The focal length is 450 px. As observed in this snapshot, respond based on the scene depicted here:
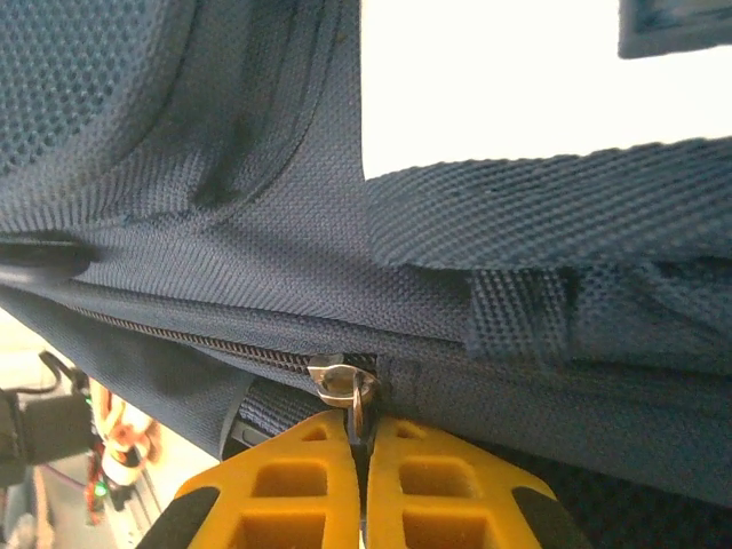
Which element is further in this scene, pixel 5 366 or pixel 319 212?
pixel 5 366

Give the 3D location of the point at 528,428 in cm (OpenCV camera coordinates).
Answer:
(2.7, 2.6, 7.5)

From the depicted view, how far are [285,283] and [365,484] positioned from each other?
38 mm

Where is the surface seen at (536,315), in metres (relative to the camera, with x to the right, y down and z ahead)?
(0.025, 0.006, 0.065)

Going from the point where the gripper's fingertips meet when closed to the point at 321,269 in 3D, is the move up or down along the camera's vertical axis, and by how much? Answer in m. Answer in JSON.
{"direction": "up", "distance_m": 0.036}

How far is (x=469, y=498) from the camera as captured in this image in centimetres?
6.3

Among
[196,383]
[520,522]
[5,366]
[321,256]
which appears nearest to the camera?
[520,522]

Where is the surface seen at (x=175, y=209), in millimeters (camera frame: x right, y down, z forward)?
(-33, -11, 77)

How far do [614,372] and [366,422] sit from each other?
0.04 meters

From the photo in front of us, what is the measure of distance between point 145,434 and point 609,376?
40.7cm

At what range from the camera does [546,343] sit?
65 millimetres

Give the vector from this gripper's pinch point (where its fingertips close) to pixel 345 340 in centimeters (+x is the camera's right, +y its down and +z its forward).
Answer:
(-0.5, -2.4, -1.3)

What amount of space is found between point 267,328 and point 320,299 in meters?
0.01

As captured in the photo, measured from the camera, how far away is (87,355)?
0.12m

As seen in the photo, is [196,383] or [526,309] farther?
[196,383]

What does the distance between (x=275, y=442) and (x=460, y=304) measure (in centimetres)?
3.9

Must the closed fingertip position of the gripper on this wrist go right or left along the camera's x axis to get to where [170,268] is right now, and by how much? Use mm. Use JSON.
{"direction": "left", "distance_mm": 40}

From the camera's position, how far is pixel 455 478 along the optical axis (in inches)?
2.84

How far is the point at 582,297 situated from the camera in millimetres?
62

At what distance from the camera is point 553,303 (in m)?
0.06

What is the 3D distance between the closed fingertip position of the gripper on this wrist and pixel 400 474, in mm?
24

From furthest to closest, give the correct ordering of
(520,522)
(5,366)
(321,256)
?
(5,366)
(321,256)
(520,522)

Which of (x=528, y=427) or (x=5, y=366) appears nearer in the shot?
(x=528, y=427)

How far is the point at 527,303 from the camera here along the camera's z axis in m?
0.07

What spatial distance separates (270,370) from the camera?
0.307 feet

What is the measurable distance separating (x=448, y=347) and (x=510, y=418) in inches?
0.67

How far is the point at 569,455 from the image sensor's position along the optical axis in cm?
7.4
